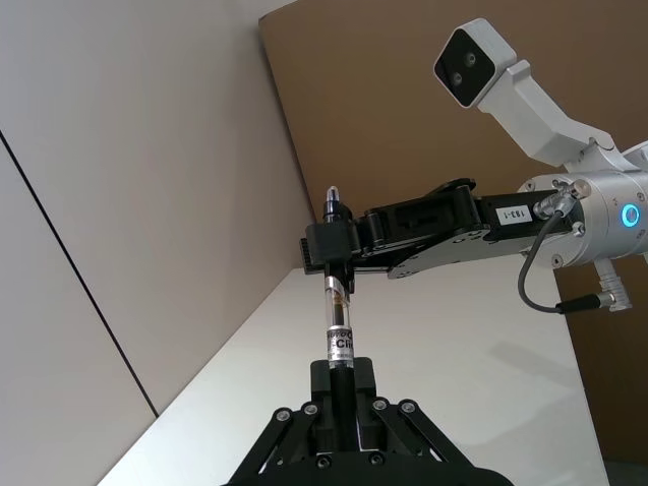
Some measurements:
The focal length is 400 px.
Prompt: Now determine: the spot at (445, 55) or the slim pen, which is farther from the camera?
Response: The spot at (445, 55)

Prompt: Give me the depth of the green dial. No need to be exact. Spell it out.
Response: No green dial visible

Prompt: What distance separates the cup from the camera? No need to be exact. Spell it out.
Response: Not in frame

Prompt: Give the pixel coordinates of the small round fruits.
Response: No small round fruits in this image

Prompt: How far away from the viewer does the spot at (494, 315) sit? No need to be exact. Spell it out.
Response: Fifty-six centimetres

